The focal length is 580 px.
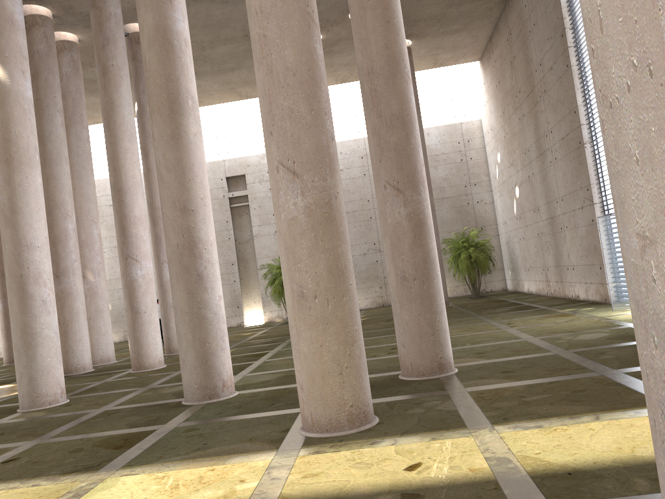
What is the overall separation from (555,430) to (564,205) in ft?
44.5

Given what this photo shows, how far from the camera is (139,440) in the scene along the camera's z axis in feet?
22.6

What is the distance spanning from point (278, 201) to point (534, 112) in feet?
50.1

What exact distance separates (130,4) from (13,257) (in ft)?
32.3

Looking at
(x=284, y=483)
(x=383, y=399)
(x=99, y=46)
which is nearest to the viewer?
(x=284, y=483)

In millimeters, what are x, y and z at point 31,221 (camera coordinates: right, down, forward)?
(-5629, -516, 10771)

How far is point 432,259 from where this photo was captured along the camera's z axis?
847cm

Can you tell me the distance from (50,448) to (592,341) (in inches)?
323

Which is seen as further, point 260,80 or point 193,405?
point 193,405

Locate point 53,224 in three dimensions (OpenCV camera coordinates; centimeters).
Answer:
(-781, -70, 1612)

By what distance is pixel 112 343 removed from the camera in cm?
1803

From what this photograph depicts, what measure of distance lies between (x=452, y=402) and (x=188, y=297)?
438 centimetres

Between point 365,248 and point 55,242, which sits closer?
point 55,242

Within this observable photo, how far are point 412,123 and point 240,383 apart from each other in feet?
17.7

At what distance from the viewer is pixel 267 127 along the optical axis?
628cm

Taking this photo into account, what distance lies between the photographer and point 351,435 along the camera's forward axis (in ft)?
19.2

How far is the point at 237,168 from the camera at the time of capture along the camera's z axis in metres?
28.4

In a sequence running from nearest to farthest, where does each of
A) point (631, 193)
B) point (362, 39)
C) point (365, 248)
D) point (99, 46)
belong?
point (631, 193) → point (362, 39) → point (99, 46) → point (365, 248)

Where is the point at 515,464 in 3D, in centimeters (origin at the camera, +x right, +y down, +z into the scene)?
(140, 164, 440)

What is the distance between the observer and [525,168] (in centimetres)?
2100

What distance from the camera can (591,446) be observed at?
15.0ft

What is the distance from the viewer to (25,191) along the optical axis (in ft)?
35.3
